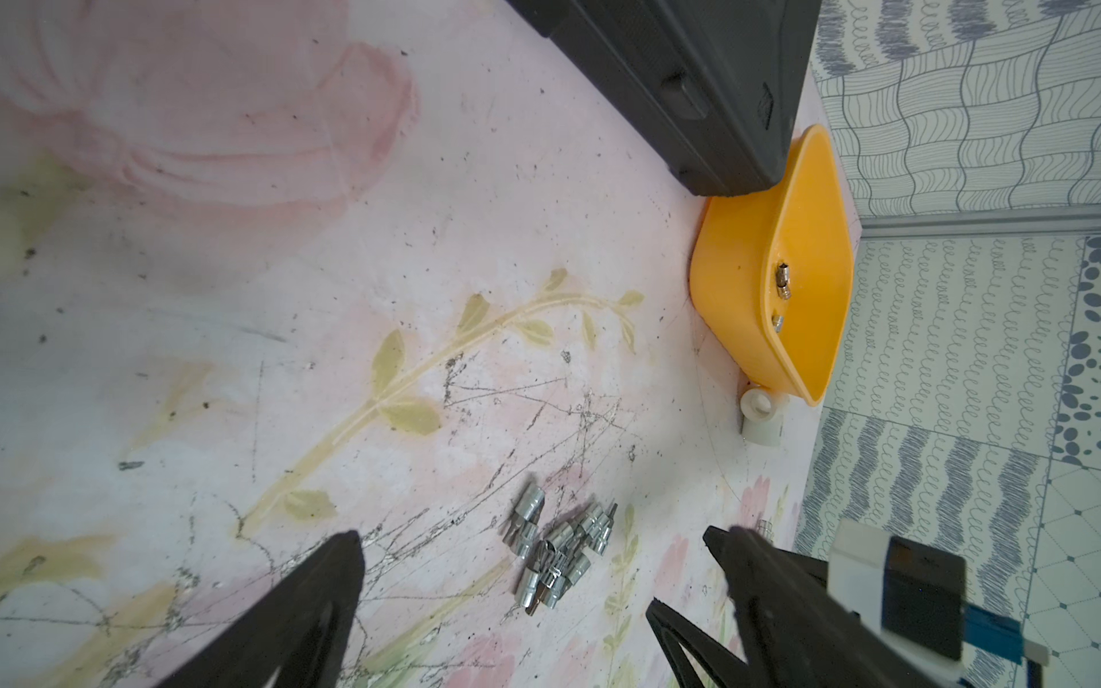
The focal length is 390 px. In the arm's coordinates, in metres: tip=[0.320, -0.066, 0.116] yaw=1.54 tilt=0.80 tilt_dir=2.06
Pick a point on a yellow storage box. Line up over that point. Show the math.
Yellow storage box: at (733, 286)
Spot straight below the gripper: (392, 439)
Gap right in the image: about 0.234 m
Gap up in the image: about 0.063 m
Image right, in the arm's axes = (cos(yaw), sin(yaw)) = (cos(1.54), sin(1.54)) = (0.031, 1.000)
Image up, in the arm's axes = (-sin(yaw), cos(yaw)) = (-1.000, 0.031)
Move = gap right * image right + gap up * image up = 0.234 * (0.031, 1.000) + 0.063 * (-1.000, 0.031) = (-0.056, 0.236) m
Target = tip + move = (0.320, -0.066) + (-0.056, 0.236) = (0.264, 0.170) m
Length of the move = sqrt((-0.056)^2 + 0.236^2) = 0.243 m
Lined up already (within 0.02 m)? 0.243 >= 0.02, so no
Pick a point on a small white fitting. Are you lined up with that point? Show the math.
Small white fitting: at (758, 416)
Spot straight below the gripper: (392, 439)
Gap right in the image: about 0.374 m
Gap up in the image: about -0.064 m, ignoring height (the point only appears above the landing spot because of the viewpoint)
Image right, in the arm's axes = (cos(yaw), sin(yaw)) = (cos(1.54), sin(1.54)) = (0.031, 1.000)
Image up, in the arm's axes = (-sin(yaw), cos(yaw)) = (-1.000, 0.031)
Move = gap right * image right + gap up * image up = 0.374 * (0.031, 1.000) + (-0.064) * (-1.000, 0.031) = (0.076, 0.372) m
Target = tip + move = (0.320, -0.066) + (0.076, 0.372) = (0.396, 0.306) m
Length of the move = sqrt(0.076^2 + 0.372^2) = 0.380 m
Lined up (within 0.02 m)? 0.380 >= 0.02, so no
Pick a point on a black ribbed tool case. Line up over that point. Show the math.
Black ribbed tool case: at (684, 88)
Spot straight below the gripper: (392, 439)
Gap right in the image: about 0.125 m
Gap up in the image: about 0.153 m
Image right, in the arm's axes = (cos(yaw), sin(yaw)) = (cos(1.54), sin(1.54)) = (0.031, 1.000)
Image up, in the arm's axes = (-sin(yaw), cos(yaw)) = (-1.000, 0.031)
Move = gap right * image right + gap up * image up = 0.125 * (0.031, 1.000) + 0.153 * (-1.000, 0.031) = (-0.149, 0.130) m
Target = tip + move = (0.320, -0.066) + (-0.149, 0.130) = (0.171, 0.064) m
Length of the move = sqrt((-0.149)^2 + 0.130^2) = 0.198 m
Lined up already (within 0.02 m)? 0.198 >= 0.02, so no
